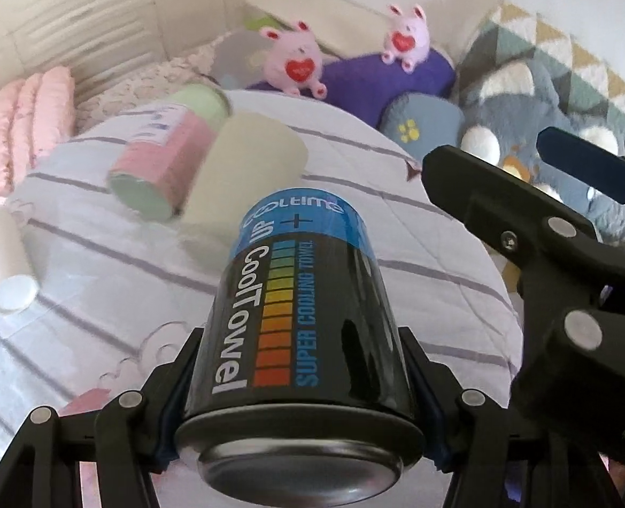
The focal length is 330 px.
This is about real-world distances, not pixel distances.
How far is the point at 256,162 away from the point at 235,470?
196 mm

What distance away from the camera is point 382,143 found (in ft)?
1.076

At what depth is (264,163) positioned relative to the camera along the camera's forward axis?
0.223 m

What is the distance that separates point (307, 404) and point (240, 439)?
0.016 metres

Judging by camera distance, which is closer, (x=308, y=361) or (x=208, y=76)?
(x=308, y=361)

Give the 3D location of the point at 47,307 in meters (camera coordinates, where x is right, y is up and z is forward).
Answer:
(-0.233, -0.049, 0.220)

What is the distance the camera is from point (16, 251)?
0.204 m

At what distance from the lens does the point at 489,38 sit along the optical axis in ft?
1.987

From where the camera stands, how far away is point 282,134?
231 millimetres

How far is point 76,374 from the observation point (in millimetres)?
195

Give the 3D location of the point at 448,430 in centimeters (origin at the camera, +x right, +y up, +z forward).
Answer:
(3.3, -4.3, 6.7)

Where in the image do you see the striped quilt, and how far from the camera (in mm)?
[440,238], 267 mm

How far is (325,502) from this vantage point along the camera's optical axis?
0.246ft

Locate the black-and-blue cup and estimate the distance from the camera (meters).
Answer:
[306,324], 0.078 meters

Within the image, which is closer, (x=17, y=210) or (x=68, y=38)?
(x=17, y=210)

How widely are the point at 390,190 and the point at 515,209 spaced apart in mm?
228

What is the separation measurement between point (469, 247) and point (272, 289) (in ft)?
0.753

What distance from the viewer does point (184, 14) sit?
1361 millimetres

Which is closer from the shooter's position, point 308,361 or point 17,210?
point 308,361
